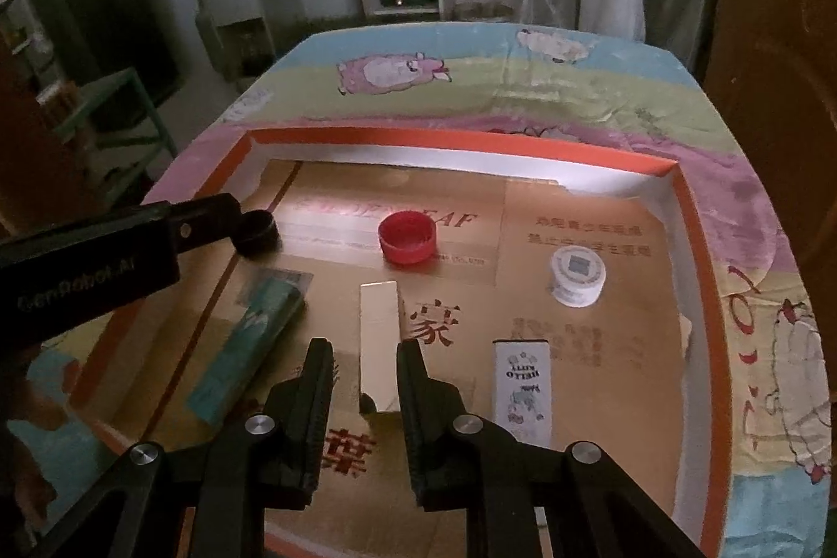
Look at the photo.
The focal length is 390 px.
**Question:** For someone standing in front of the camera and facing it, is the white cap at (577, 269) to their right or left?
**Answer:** left

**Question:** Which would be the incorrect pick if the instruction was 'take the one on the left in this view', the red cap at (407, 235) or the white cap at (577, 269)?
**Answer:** the white cap

